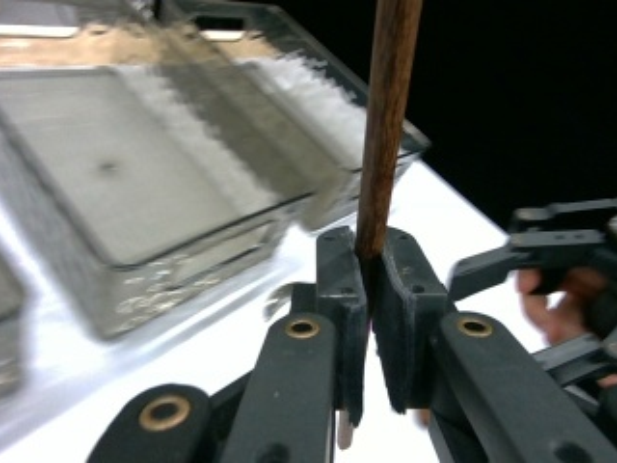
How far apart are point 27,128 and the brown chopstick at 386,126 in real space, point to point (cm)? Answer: 34.1 cm
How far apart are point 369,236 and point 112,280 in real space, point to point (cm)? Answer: 15.3 cm
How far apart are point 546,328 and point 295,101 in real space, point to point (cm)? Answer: 39.0 cm
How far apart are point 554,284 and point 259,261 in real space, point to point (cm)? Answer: 20.3 cm
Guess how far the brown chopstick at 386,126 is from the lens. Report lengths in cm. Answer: 7.7 cm
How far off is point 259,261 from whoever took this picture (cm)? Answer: 32.6 cm
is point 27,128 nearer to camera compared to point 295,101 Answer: yes
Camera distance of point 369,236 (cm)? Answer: 9.2 cm
